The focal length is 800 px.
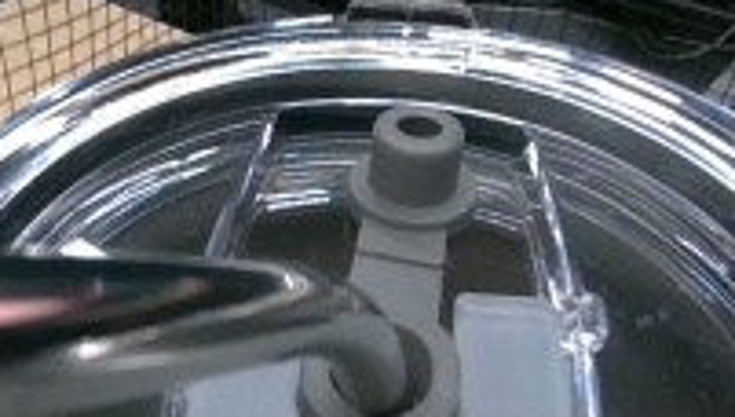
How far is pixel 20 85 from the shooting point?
571 mm

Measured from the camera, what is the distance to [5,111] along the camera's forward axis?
1.788 ft

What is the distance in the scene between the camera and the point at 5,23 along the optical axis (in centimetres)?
64.0

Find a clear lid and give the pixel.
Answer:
(696, 396)

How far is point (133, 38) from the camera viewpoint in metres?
0.63
